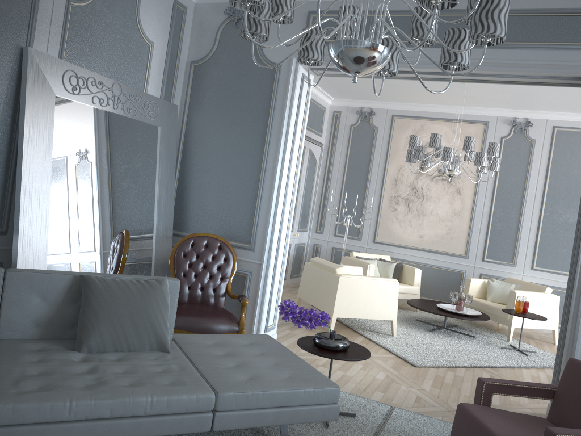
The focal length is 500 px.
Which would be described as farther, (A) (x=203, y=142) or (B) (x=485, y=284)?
(B) (x=485, y=284)

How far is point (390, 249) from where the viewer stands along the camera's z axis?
23.3ft

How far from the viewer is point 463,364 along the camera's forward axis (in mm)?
4227

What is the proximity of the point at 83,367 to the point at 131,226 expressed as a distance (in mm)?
1651

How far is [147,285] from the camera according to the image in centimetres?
243

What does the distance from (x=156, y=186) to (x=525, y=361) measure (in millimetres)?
3644

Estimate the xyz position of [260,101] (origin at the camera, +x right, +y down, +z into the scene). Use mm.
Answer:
(-230, -832, 3884)

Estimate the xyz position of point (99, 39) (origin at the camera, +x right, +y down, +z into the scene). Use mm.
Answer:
(-1241, -1103, 3271)

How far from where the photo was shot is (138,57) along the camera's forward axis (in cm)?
363

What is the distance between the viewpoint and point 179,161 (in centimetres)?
414

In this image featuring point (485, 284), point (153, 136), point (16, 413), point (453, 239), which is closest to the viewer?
point (16, 413)

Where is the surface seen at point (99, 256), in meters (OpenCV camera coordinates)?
(-1.26, 0.31, 3.31)

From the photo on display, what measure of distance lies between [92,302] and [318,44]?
1532 mm

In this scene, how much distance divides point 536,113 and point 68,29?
562 cm

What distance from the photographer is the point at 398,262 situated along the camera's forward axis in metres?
6.74

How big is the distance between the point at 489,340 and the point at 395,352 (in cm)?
157

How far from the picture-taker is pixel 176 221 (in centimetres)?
413

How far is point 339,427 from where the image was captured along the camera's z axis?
8.79 ft

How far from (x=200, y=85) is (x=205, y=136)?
426mm

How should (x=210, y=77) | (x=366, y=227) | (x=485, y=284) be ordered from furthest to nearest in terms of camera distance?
(x=366, y=227) → (x=485, y=284) → (x=210, y=77)

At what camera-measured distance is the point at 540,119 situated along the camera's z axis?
21.1 feet

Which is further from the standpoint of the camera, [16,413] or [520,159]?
[520,159]

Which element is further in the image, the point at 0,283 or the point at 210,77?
the point at 210,77
